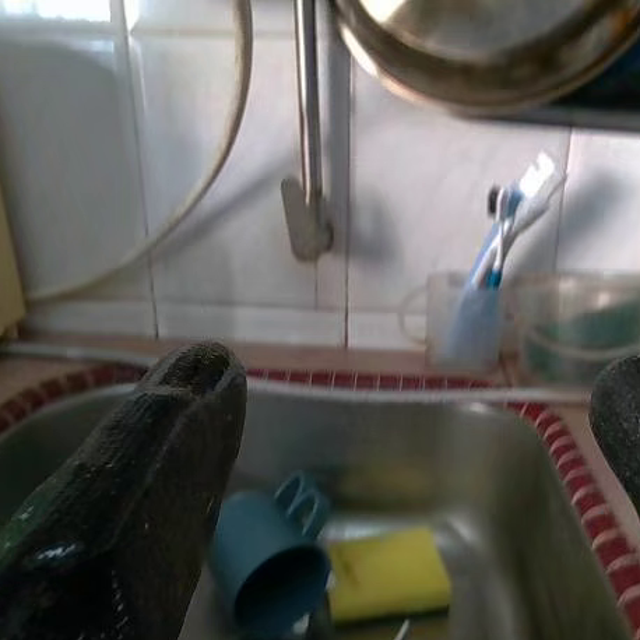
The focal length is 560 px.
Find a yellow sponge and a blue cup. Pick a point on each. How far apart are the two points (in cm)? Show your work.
Yellow sponge: at (390, 573), depth ≈ 44.5 cm
Blue cup: at (263, 558), depth ≈ 39.6 cm
Gap in the image plane ≈ 9.6 cm
Depth gap = 44.5 - 39.6 = 4.9 cm
Total distance = sqrt(gap in the image plane^2 + depth gap^2) = sqrt(9.6^2 + 4.9^2) = 10.8 cm
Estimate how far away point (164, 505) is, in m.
0.068
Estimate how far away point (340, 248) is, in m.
0.523
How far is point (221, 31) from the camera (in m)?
0.474
